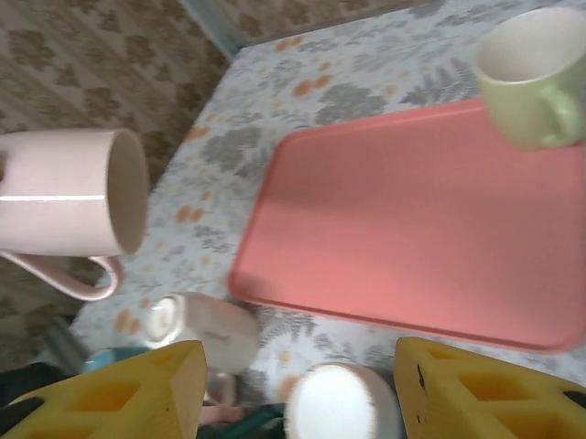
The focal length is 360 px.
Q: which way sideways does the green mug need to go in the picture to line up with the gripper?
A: left
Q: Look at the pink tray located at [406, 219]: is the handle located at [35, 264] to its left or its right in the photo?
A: left
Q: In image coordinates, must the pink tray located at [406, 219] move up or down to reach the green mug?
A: up
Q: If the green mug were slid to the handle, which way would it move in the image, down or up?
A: down
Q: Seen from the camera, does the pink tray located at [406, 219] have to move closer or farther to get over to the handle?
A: closer
